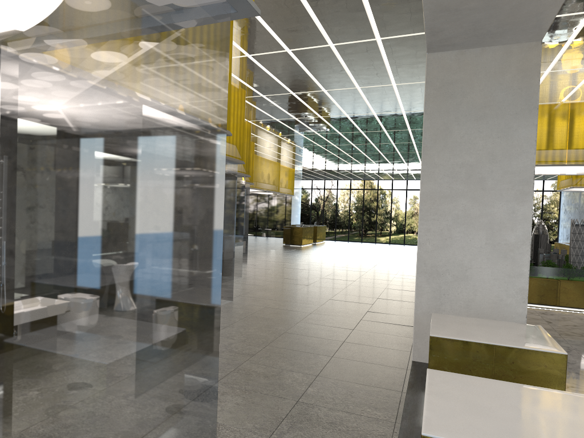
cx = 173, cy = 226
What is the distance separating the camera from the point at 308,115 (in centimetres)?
1669

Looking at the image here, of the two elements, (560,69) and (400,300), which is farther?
(400,300)

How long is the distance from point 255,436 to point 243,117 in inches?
382

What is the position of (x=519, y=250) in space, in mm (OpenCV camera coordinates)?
(5553, 380, 7824)

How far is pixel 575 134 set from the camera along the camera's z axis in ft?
44.7

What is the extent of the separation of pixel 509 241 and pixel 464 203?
0.88 meters

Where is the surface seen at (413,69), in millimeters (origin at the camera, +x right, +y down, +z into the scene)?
(5481, -3579, 11087)

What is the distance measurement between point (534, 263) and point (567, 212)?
27615 mm

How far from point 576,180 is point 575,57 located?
15.9 m

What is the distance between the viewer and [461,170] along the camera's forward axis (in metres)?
8.19

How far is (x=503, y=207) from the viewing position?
7.91 metres

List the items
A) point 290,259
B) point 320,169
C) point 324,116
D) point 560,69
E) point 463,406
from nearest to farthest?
point 463,406, point 560,69, point 324,116, point 290,259, point 320,169

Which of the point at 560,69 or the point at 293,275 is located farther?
the point at 293,275

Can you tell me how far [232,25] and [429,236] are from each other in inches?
197

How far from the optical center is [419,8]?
784cm

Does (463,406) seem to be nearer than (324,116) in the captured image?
Yes

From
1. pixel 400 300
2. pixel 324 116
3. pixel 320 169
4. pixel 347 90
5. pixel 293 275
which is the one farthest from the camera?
pixel 320 169

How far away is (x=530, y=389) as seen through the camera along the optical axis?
3966 mm

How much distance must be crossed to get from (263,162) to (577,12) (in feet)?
72.4

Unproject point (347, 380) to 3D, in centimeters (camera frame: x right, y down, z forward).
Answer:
(265, 235, 746)

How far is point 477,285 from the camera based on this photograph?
8104 mm

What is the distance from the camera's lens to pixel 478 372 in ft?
18.0

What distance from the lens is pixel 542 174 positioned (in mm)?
16673
